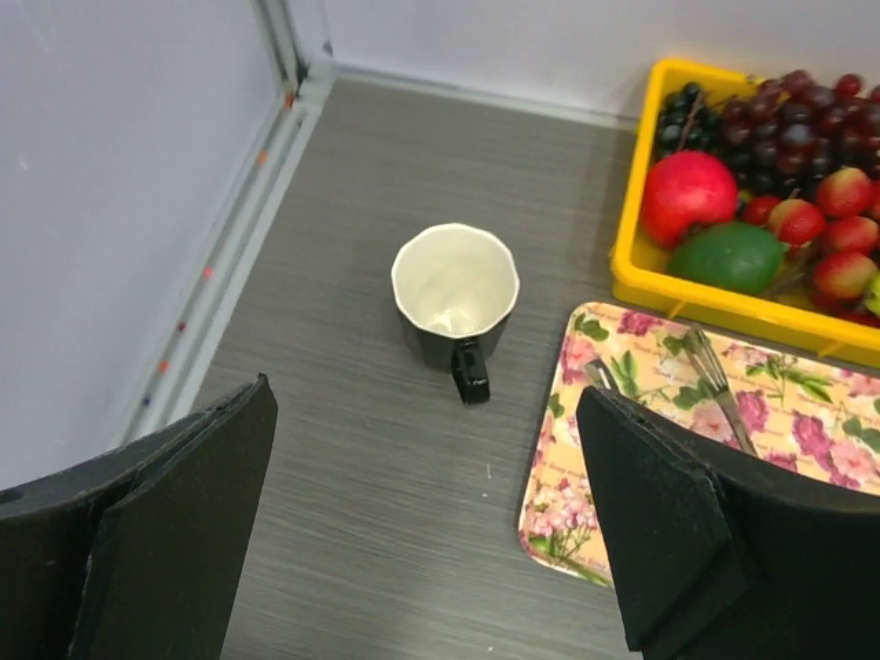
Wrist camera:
Input: Camera view: the cup at (454, 274) left or right of the gripper?
[A] right
[B] left
Output: A
Input: For this image, determine the depth of the cup at (454, 274).
[A] 24 cm
[B] 41 cm
Output: B
